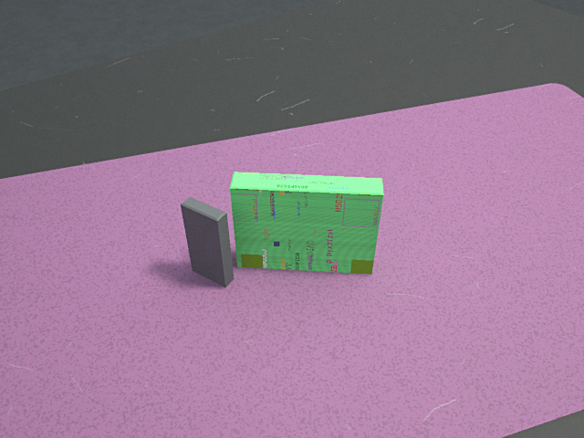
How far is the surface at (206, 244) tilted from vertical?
0°.

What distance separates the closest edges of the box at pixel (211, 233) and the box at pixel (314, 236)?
0.9 cm.

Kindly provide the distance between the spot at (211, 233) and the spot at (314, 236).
5.6 cm.

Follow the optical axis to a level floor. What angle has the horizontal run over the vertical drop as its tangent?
48°.

